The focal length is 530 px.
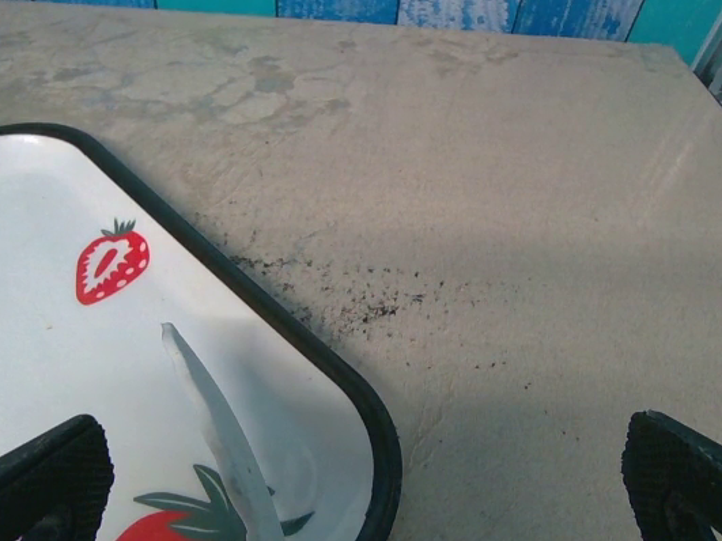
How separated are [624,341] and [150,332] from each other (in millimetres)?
193

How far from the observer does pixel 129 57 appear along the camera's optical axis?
346 mm

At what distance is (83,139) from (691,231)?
31.2cm

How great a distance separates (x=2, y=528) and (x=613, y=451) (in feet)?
0.612

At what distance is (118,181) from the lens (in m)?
0.244

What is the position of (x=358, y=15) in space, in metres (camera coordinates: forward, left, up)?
(0.416, 0.002, 0.201)

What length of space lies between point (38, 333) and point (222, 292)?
0.234 ft

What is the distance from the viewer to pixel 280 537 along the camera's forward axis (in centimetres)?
13.6

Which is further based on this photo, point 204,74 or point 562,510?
point 204,74

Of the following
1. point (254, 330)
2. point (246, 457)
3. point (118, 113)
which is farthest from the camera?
point (118, 113)

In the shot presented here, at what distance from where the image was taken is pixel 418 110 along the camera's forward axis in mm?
328

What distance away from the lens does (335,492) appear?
0.166 metres

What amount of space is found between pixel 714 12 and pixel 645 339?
337mm

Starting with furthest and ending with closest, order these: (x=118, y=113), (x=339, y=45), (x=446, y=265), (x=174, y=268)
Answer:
(x=339, y=45) > (x=118, y=113) > (x=446, y=265) > (x=174, y=268)

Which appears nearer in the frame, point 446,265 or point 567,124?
point 446,265

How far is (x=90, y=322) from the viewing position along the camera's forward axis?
20.7 centimetres

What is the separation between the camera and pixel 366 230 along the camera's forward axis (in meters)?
0.256

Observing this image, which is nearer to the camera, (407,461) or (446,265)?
(407,461)

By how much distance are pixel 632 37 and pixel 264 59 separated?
0.983 feet

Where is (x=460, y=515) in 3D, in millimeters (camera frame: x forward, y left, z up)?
(173, -32, -79)

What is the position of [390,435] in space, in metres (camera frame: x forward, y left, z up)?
(0.171, -0.009, -0.053)

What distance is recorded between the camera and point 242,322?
202mm

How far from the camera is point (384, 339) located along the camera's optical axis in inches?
8.51
